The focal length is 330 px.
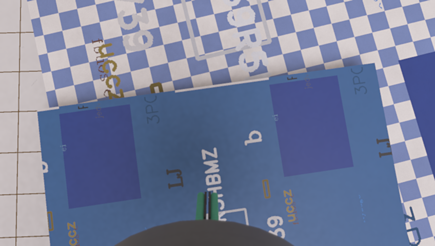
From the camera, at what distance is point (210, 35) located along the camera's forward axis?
0.25 m

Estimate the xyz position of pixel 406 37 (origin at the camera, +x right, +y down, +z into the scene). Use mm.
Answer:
(145, -66, 256)

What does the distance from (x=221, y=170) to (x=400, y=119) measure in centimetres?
14.2

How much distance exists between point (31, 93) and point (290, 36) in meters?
0.20

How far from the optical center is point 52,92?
0.25 meters

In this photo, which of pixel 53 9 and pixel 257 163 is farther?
pixel 53 9

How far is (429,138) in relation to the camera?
24.9cm

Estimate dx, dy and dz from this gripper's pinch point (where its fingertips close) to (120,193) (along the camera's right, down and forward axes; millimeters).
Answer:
(-60, 7, 67)

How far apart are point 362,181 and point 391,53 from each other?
0.10 m

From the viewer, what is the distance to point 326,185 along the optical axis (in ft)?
0.73

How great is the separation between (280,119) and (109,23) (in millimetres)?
148

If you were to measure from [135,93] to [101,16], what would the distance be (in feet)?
0.22

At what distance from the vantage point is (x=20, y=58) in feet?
0.82

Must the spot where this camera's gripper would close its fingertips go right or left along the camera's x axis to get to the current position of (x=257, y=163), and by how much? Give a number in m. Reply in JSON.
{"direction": "right", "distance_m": 0.032}

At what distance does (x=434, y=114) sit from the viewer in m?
0.25

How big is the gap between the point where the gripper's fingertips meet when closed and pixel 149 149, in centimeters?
8.4

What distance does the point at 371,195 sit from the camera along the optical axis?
0.734ft

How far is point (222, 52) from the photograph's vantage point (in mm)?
252

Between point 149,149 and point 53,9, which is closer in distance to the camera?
point 149,149

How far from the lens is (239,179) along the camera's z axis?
0.22 metres

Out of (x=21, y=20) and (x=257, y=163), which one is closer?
(x=257, y=163)

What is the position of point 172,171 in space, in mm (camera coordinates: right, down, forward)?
(-30, 33, 223)

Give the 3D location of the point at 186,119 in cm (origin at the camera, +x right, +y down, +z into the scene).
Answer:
(-2.1, -0.2, 22.6)

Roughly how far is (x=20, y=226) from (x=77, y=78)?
0.375 ft
